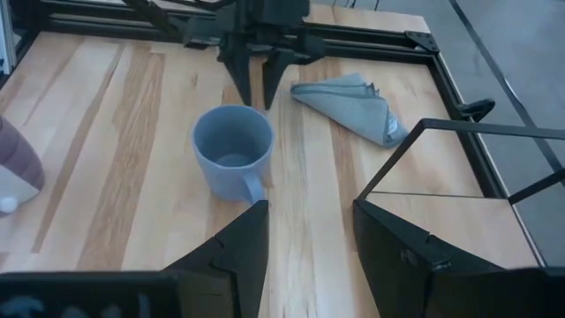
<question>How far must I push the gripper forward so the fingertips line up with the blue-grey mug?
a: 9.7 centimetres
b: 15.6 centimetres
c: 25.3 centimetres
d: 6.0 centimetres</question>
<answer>c</answer>
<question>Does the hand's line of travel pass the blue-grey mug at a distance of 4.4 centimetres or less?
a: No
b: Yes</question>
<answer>a</answer>
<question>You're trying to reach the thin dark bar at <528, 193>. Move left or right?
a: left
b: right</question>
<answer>b</answer>
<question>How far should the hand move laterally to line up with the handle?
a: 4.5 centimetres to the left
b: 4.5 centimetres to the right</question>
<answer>a</answer>
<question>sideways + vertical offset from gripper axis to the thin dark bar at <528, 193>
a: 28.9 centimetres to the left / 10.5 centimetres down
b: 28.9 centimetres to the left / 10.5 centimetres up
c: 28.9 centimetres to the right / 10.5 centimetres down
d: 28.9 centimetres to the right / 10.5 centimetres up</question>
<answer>c</answer>
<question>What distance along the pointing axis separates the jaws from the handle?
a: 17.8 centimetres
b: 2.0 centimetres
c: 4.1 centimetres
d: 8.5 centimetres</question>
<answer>a</answer>
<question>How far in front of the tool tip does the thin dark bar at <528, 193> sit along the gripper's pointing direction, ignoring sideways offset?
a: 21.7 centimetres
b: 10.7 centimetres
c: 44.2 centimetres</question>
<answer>a</answer>
